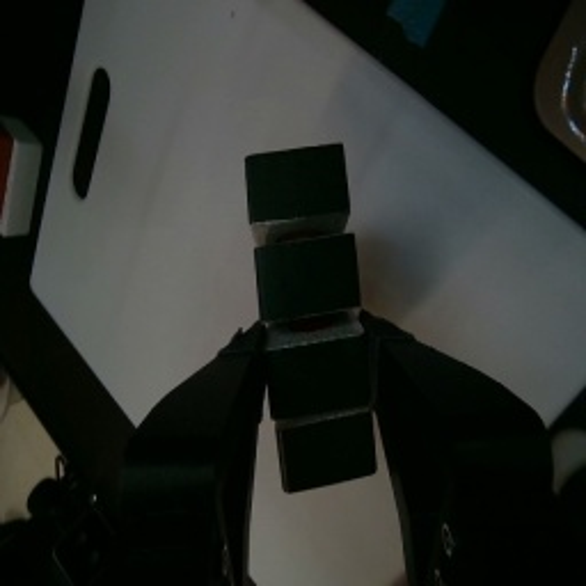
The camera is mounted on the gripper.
distance the point at (x=360, y=555) to the point at (x=243, y=72) (centimeters) = 24.6
the sushi roll seen at (x=305, y=294) distance from the point at (x=303, y=406) (centimeters) = 2.8
closer: the sushi roll seen at (x=305, y=294) or the point at (x=17, y=124) = sushi roll seen at (x=305, y=294)
line length the point at (x=53, y=200) to the point at (x=408, y=342) (centimeters) = 33.7
dist the point at (x=275, y=543) to the point at (x=17, y=124) (centimeters) = 35.1
the point at (x=303, y=406) depth value (centimeters) = 11.8
camera-to-point at (x=408, y=342) distance (centimeters) = 11.2
